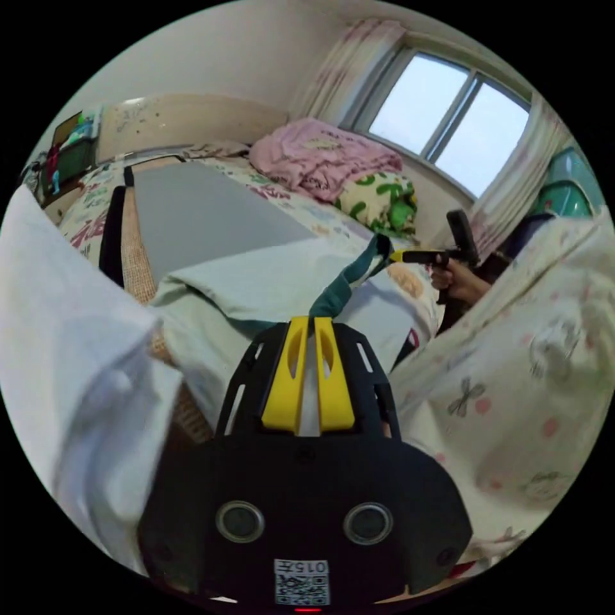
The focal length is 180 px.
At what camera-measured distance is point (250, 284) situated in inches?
14.68

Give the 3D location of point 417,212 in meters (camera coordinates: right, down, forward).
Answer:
(1.044, -0.972, 1.382)

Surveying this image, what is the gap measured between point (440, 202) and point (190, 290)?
2010 millimetres

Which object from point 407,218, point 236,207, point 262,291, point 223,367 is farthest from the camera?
point 407,218

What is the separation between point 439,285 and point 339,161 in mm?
1133

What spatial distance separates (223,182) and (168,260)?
0.71 metres

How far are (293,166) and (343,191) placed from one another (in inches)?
14.29

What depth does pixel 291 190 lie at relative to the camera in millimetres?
962

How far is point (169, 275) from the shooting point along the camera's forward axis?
0.32 metres

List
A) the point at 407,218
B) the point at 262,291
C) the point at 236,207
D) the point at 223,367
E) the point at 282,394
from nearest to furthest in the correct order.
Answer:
the point at 282,394
the point at 223,367
the point at 262,291
the point at 236,207
the point at 407,218

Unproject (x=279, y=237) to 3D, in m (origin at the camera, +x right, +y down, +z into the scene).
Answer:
(-0.094, -0.244, 0.548)

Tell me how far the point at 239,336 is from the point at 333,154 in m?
1.31

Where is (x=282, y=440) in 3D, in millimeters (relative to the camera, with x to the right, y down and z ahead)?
(-8, 41, 50)

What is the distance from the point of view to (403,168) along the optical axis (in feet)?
4.11

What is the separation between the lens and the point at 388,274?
0.71 meters

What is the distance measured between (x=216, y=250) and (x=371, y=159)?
1.31 metres

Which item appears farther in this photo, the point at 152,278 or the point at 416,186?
the point at 416,186

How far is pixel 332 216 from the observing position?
901 millimetres

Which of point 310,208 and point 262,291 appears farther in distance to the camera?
point 310,208

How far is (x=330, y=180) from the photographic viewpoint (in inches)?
37.71

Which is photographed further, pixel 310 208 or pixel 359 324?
pixel 310 208

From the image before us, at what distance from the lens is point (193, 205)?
52.1cm

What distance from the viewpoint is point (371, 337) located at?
0.43 metres
